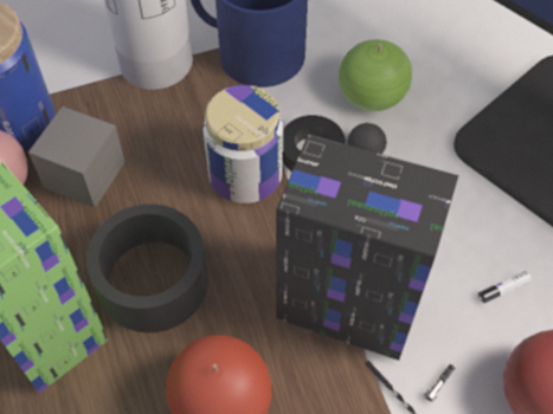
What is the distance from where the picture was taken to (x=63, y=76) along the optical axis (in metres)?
0.806

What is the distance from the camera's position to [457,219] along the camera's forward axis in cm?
71.6

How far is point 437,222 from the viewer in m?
0.513

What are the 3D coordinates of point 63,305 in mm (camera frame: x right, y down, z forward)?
(-153, 71, 563)

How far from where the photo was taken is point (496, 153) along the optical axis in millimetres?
742

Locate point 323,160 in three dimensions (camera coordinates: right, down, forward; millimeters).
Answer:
(31, -31, 538)

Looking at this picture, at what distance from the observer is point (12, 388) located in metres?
0.629

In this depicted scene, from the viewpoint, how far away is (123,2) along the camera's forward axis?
697mm

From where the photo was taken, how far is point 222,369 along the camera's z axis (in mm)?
565

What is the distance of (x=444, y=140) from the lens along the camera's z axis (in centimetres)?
76.2

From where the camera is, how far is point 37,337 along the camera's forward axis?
56.7 centimetres

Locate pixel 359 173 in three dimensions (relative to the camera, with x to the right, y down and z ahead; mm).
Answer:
(54, -22, 532)
